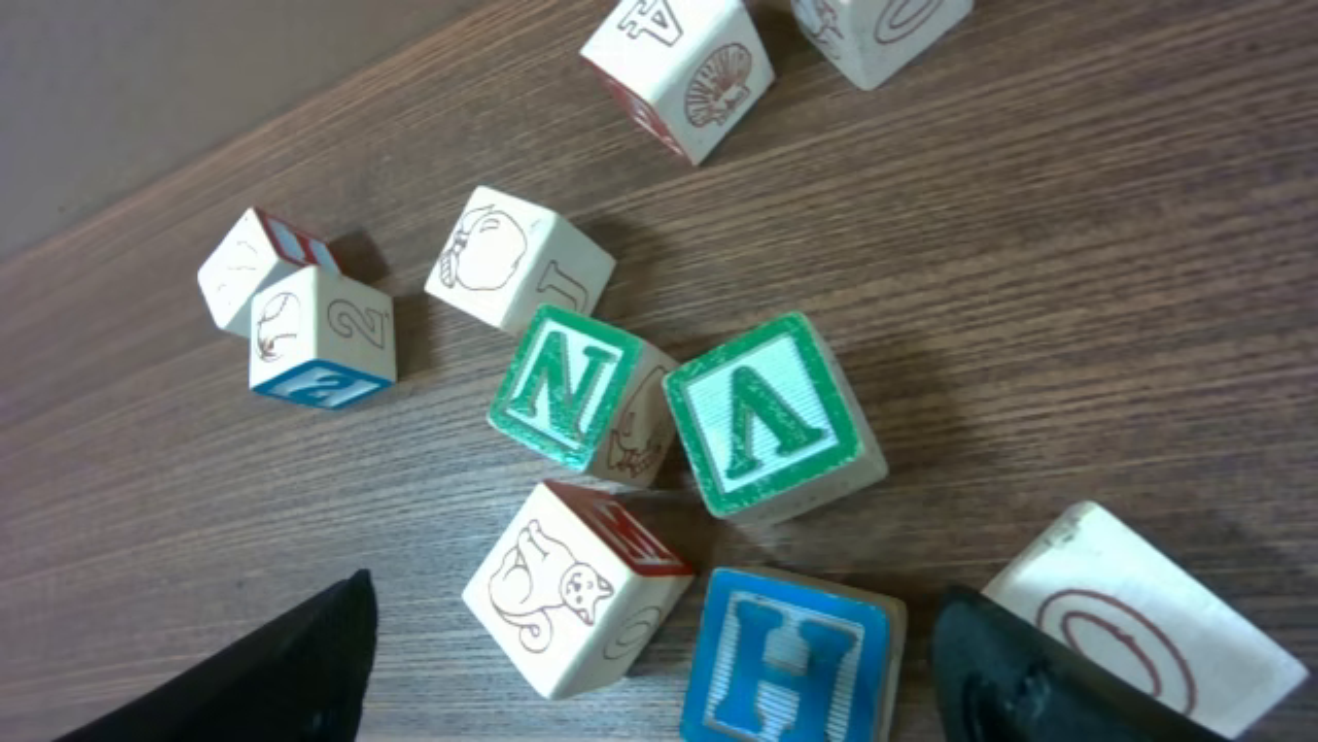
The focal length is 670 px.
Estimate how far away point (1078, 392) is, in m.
0.124
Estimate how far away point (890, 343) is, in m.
0.142
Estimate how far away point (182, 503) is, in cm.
23.6
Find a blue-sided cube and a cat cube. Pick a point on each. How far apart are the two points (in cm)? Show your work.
Blue-sided cube: at (804, 637), depth ≈ 10.5 cm
Cat cube: at (519, 260), depth ≈ 15.4 cm
Difference across the image ≈ 8.7 cm
Depth difference = 15.4 - 10.5 = 4.9 cm
Total distance = √(difference across the image² + depth difference²) = √(8.7² + 4.9²) = 10.0 cm
